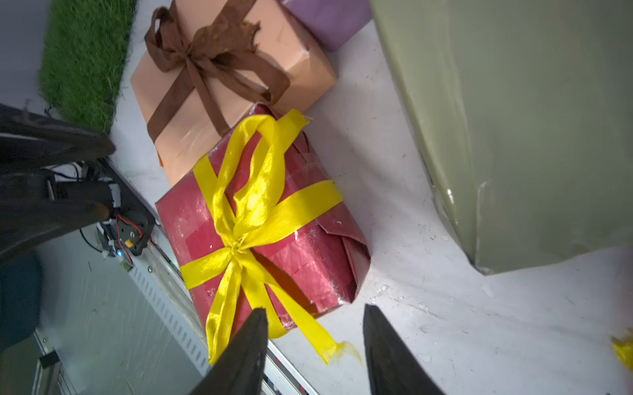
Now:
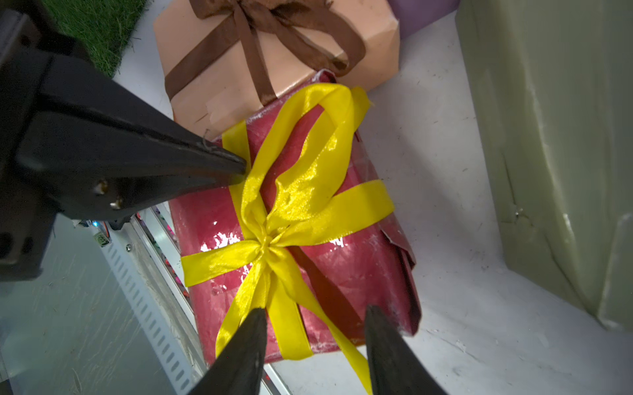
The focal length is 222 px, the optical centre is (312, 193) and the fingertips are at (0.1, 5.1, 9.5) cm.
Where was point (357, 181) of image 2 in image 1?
[297, 188]
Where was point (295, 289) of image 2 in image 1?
[261, 281]
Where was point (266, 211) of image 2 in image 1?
[232, 223]
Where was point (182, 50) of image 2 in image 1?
[156, 99]
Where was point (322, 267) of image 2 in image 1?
[279, 261]
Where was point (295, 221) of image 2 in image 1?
[252, 227]
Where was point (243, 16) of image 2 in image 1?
[194, 67]
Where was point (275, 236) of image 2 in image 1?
[240, 241]
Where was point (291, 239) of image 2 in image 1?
[251, 242]
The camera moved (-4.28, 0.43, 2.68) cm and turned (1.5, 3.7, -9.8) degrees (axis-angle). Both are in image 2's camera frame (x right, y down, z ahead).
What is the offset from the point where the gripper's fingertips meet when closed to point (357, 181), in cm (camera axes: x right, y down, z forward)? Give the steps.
In image 1: (297, 188)
Lens distortion: small
Without the rotation = (297, 188) rotated by (-1.5, -3.7, 9.8) degrees = (283, 190)
Parallax in x = 283 - 357 = -74 px
Pixels from centre = 283 - 312 = -29 px
Depth = (focal length * move right - pixels from centre * move ahead) / parallax = (222 * (-4.28) - (-29) * 2.68) / (-74) = (-950.16 - (-77.72)) / (-74) = -872.44 / (-74) = 11.8 cm
Right of the camera = (x - centre x) * depth / focal length = (357 - 312) * 11.8 / 222 = 2.4 cm
Down from the camera = (y - centre y) * depth / focal length = (181 - 193) * 11.8 / 222 = -0.6 cm
From the fingertips = (right, down, depth) - fingertips = (2.4, -0.6, 11.8) - (0.1, 5.1, 9.5) = (2.3, -5.7, 2.3) cm
Is that point where the fingertips would close? no
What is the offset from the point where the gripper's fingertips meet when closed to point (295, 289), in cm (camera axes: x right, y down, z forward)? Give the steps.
In image 1: (261, 281)
Lens distortion: small
Without the rotation = (261, 281) rotated by (-1.5, -3.7, 9.8) degrees = (230, 278)
Parallax in x = 230 - 295 = -65 px
Pixels from centre = 230 - 312 = -82 px
Depth = (focal length * move right - pixels from centre * move ahead) / parallax = (222 * (-4.28) - (-82) * 2.68) / (-65) = (-950.16 - (-219.76)) / (-65) = -730.4 / (-65) = 11.2 cm
Right of the camera ≈ -0.9 cm
Down from the camera ≈ 4.5 cm
From the fingertips = (right, down, depth) - fingertips = (-0.9, 4.5, 11.2) - (0.1, 5.1, 9.5) = (-1.0, -0.6, 1.7) cm
Is that point where the fingertips would close? no
